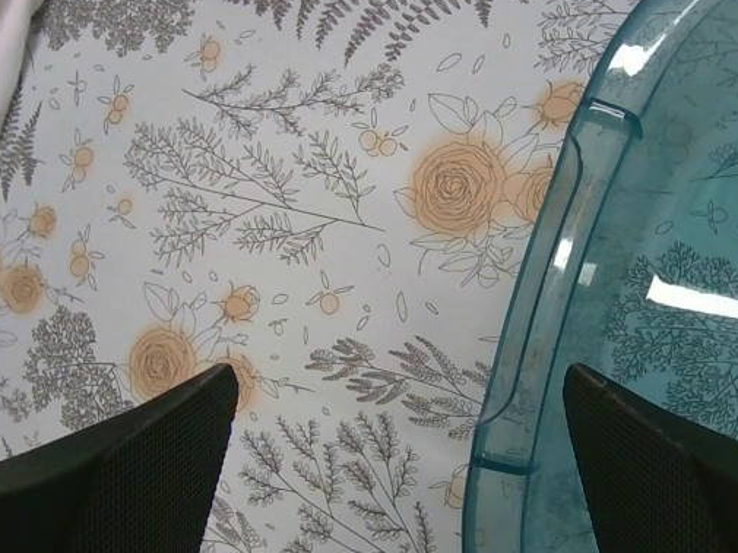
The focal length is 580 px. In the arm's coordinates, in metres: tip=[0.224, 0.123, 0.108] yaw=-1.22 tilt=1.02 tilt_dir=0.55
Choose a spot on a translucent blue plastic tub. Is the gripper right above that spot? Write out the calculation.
Translucent blue plastic tub: pixel (697, 266)
Spot straight below the gripper: (472, 374)
Gap right in the picture ≈ 0.088 m
Gap up in the picture ≈ 0.041 m
Picture right, in the arm's axes = (cos(yaw), sin(yaw)) = (cos(-1.22), sin(-1.22)) = (0.344, -0.939)
Picture up, in the arm's axes = (-sin(yaw), cos(yaw)) = (0.939, 0.344)
Move = gap right × picture right + gap up × picture up = 0.088 × (0.344, -0.939) + 0.041 × (0.939, 0.344) = (0.069, -0.069) m
Target = tip + move = (0.224, 0.123) + (0.069, -0.069) = (0.293, 0.054) m
Length of the move = √(0.069² + (-0.069)²) = 0.098 m
Lined up (within 0.02 m)? 0.098 ≥ 0.02, so no
